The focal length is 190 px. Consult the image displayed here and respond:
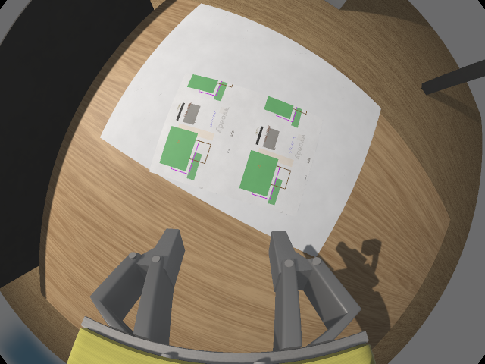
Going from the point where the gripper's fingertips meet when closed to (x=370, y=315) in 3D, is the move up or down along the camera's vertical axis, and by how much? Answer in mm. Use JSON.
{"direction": "down", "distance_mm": 408}

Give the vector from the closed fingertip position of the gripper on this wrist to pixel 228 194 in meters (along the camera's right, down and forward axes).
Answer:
(-0.015, -0.016, 0.223)

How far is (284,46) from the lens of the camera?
0.331 m

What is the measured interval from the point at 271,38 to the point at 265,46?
31 mm

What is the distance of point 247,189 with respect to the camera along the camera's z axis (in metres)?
0.340

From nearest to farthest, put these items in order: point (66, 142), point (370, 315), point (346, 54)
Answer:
point (66, 142) → point (370, 315) → point (346, 54)

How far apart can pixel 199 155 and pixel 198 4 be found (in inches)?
15.94

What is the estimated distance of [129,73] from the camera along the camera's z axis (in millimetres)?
305

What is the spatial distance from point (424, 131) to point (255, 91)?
2.087m

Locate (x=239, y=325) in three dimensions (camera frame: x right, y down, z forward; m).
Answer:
(-0.006, 0.347, 0.357)

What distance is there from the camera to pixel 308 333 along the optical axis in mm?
379

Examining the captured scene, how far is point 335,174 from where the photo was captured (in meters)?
0.355

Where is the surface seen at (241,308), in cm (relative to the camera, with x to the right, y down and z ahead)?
(-0.3, 28.9, 35.4)

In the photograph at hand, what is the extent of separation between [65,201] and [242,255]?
0.449 meters

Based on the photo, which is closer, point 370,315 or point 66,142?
point 66,142

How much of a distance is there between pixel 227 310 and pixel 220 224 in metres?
0.213

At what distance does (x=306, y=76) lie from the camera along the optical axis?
33.9 cm

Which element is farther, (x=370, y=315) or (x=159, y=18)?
(x=370, y=315)

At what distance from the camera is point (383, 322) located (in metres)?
0.416

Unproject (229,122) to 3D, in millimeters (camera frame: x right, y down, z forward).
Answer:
(-25, -110, 331)

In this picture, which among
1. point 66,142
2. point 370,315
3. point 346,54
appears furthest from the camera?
point 346,54

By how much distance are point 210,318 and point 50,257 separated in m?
0.505

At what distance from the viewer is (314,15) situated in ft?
3.421

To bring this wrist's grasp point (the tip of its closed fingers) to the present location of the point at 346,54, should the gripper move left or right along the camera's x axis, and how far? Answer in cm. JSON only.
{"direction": "right", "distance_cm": 85.6}

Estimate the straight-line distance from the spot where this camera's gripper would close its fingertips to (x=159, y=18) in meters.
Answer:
0.521

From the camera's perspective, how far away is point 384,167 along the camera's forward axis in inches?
14.53

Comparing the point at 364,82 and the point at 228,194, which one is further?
the point at 364,82
